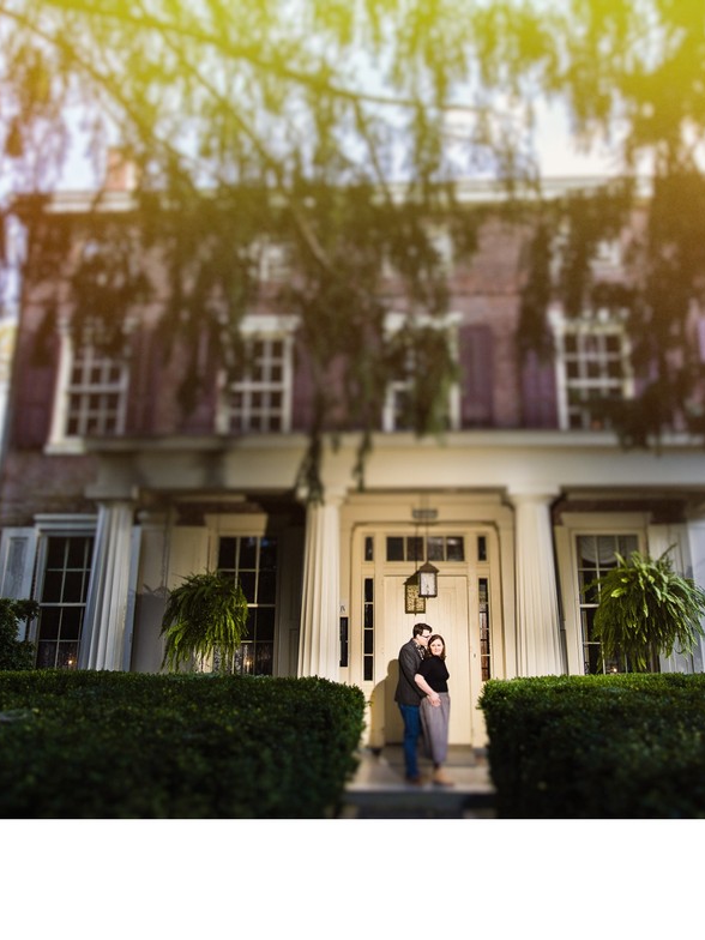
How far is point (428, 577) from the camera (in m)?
4.594
